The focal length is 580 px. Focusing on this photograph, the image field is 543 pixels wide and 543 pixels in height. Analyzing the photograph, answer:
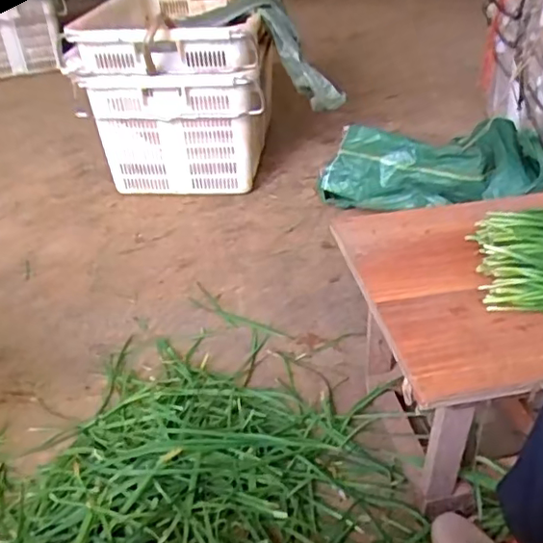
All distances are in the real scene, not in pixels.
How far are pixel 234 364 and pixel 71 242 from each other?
1.911 feet

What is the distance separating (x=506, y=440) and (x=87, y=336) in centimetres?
78.8

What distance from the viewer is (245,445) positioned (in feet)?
2.850

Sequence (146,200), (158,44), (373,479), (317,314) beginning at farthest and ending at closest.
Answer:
(146,200) → (158,44) → (317,314) → (373,479)

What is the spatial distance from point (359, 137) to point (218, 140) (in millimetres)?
351

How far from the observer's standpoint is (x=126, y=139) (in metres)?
1.470

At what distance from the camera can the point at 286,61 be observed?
150.0 centimetres

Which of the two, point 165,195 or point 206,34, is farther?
point 165,195

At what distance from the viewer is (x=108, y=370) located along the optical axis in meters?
1.076

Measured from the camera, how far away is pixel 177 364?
1.054 m

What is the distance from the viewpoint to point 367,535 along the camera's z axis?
0.797 m

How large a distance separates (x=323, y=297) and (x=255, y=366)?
0.250 meters

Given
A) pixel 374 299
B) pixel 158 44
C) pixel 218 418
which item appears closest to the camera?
pixel 374 299

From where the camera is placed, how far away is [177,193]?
1.584 meters

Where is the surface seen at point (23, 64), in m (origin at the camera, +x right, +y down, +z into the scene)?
(-1.072, -0.894, 2.527)

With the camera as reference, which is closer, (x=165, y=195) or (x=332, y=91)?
(x=332, y=91)

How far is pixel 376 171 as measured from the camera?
53.89 inches

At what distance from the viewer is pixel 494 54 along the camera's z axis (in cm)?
159.5

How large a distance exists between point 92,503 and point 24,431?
0.245 m

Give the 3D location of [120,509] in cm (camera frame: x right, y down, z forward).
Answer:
(-20.0, 31.6, 77.9)

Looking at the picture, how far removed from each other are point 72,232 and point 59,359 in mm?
432

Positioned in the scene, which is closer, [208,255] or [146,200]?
[208,255]

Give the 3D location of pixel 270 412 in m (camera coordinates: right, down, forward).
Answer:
(-0.002, 0.232, 0.961)
